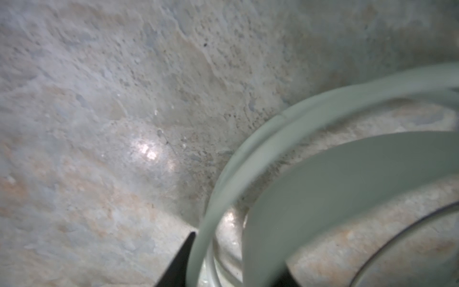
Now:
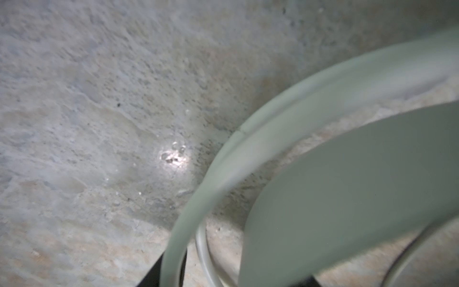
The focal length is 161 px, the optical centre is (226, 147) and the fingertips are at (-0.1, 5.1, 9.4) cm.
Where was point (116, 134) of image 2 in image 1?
[188, 72]
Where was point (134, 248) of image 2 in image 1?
[145, 200]
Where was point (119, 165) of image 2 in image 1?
[175, 104]
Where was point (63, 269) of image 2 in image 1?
[38, 208]
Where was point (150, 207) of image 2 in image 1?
[185, 157]
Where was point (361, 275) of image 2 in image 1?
[342, 269]
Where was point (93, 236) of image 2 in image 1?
[103, 175]
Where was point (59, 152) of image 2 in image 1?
[115, 68]
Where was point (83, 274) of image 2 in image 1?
[63, 221]
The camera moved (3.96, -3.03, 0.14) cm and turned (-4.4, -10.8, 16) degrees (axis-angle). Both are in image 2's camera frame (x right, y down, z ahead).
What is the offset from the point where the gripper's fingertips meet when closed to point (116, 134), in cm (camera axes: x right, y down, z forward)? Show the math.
In image 1: (188, 72)
Lens distortion: small
With the camera's turn undone = (188, 72) rotated by (4.4, 10.8, -16) degrees = (197, 69)
Parallax in x = 197 − 116 = 81 px
Pixels from centre = 197 − 226 = -29 px
Depth = (focal length × move right − pixels from centre × move ahead) / parallax = (161 × 3.96 − (-29) × 0.14) / 81 = (637.56 − (-4.06)) / 81 = 641.62 / 81 = 7.9 cm
Right of the camera = (x − centre x) × depth / focal length = (116 − 226) × 7.9 / 161 = -5.4 cm
Down from the camera = (y − centre y) × depth / focal length = (134 − 147) × 7.9 / 161 = -0.6 cm
From the fingertips = (right, down, depth) − fingertips = (-5.4, -0.6, 7.9) − (-0.1, 5.1, 9.4) = (-5.3, -5.7, -1.5) cm
If I closed now, would that point be between the fingertips? no
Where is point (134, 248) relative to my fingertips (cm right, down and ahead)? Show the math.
In image 1: (145, 200)
Lens distortion: small
With the camera's turn undone = (145, 200) rotated by (4.4, 10.8, -16) degrees = (195, 198)
Parallax in x = 195 − 134 = 61 px
Pixels from centre = 195 − 226 = -31 px
Depth = (focal length × move right − pixels from centre × move ahead) / parallax = (161 × 3.96 − (-31) × 0.14) / 61 = (637.56 − (-4.34)) / 61 = 641.9 / 61 = 10.5 cm
Right of the camera ≈ -5.9 cm
Down from the camera ≈ 6.2 cm
From the fingertips = (right, down, depth) − fingertips = (-5.9, 6.2, 10.5) − (-0.1, 5.1, 9.4) = (-5.8, 1.1, 1.1) cm
If I closed now, would that point be between the fingertips? no
